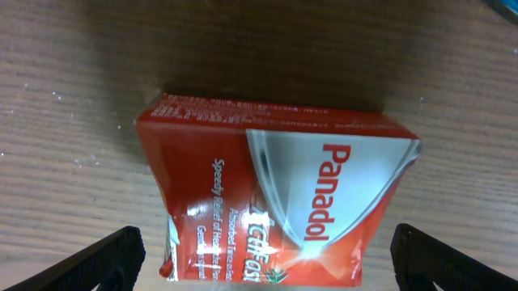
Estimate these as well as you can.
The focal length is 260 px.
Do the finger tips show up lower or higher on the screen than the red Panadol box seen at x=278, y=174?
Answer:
Lower
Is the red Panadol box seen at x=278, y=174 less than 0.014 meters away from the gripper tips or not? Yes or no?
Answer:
No
